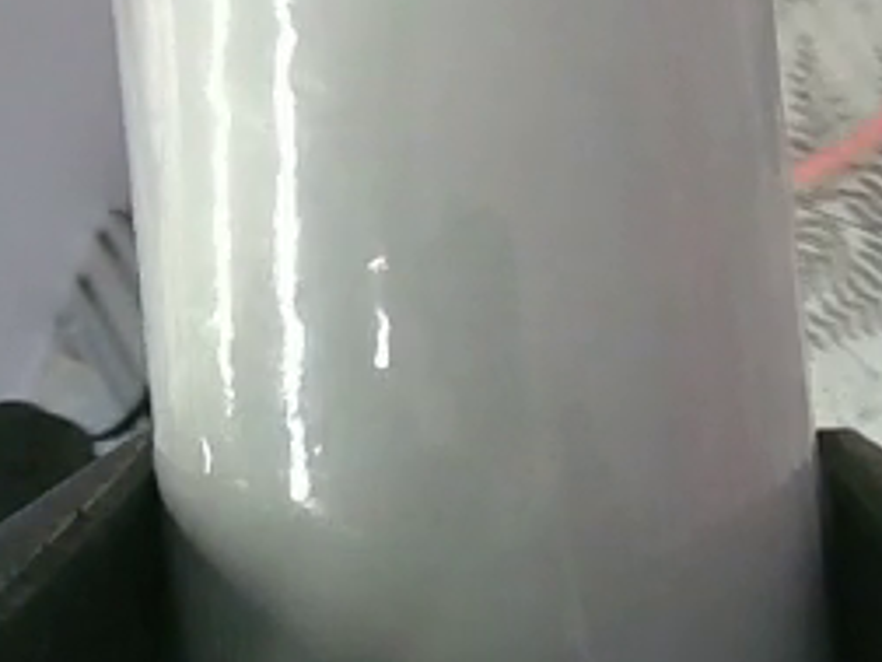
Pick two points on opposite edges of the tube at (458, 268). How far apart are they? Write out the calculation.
Physical span ≈ 5.4 cm
Edge pixels: (143, 297), (788, 239)
Span in the image = sqrt((788 - 143)^2 + (297 - 239)^2) = 648 px
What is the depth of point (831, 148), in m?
0.390
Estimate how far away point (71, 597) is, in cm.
10.3
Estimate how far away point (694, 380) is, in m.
0.105
